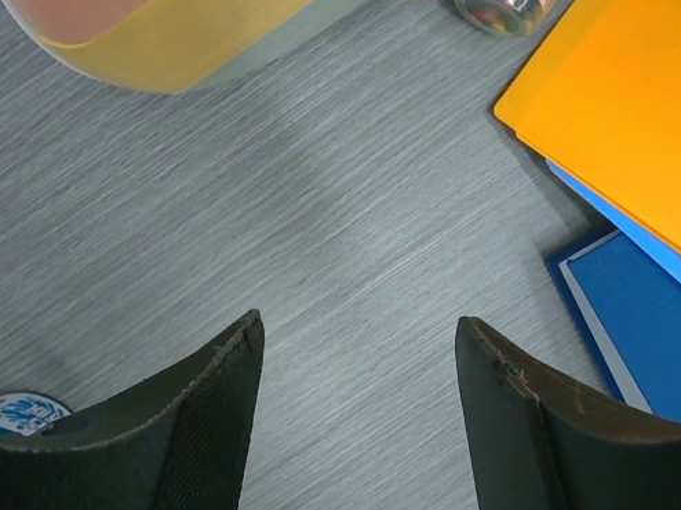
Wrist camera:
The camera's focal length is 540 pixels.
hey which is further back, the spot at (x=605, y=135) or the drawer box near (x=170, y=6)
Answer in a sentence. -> As for the spot at (x=605, y=135) and the drawer box near (x=170, y=6), the farther away is the spot at (x=605, y=135).
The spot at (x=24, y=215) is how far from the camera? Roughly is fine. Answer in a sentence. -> In this image, the depth of the spot at (x=24, y=215) is roughly 30 cm.
